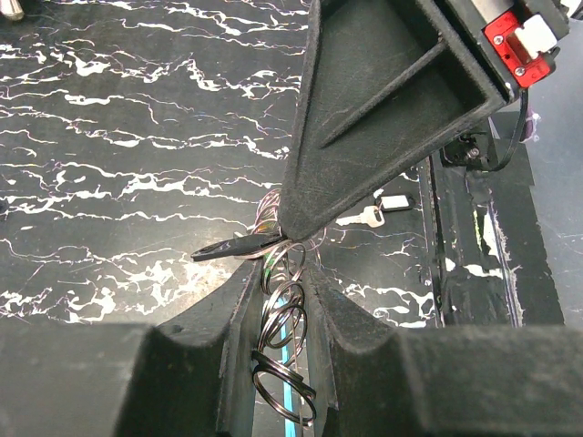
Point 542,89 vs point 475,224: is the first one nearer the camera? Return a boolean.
false
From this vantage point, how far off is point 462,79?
10.4 cm
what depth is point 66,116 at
40.9 cm
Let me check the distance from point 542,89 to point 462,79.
53.1 cm
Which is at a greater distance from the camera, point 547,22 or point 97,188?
point 97,188
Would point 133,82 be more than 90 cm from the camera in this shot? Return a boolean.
false
